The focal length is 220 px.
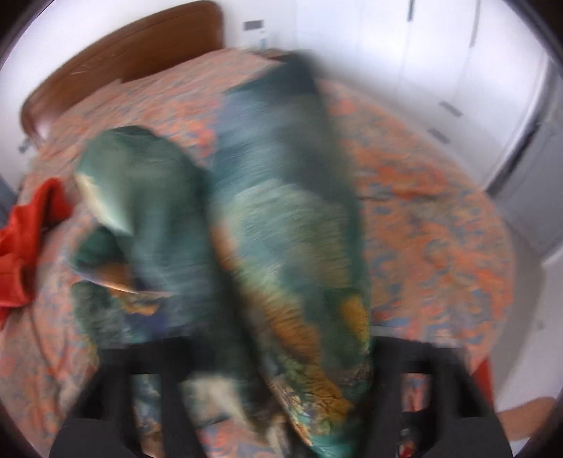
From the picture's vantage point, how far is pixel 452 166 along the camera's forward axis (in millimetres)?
429

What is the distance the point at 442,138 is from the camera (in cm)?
112.2

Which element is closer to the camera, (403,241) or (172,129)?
(403,241)

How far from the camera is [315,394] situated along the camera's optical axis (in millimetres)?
57

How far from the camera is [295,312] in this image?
6.4 cm

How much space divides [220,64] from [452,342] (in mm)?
1473

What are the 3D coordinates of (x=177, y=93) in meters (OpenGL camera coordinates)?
(-0.441, 0.615, -0.729)

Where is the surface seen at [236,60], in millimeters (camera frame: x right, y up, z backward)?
(-245, 1005, -946)

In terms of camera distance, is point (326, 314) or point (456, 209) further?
point (456, 209)

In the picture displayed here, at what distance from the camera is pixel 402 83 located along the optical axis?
1.142 m

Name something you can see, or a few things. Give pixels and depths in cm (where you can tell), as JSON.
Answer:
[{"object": "orange floral bedspread", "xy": [422, 224], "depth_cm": 35.2}, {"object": "brown wooden headboard", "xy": [123, 60]}]

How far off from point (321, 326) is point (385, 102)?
1930mm

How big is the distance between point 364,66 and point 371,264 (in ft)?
6.115

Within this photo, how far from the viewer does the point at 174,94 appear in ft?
2.394

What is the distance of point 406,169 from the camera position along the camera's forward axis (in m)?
0.419

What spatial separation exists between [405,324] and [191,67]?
1546 mm

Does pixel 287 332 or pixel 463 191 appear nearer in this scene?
pixel 287 332

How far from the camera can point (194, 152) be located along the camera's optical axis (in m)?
0.456
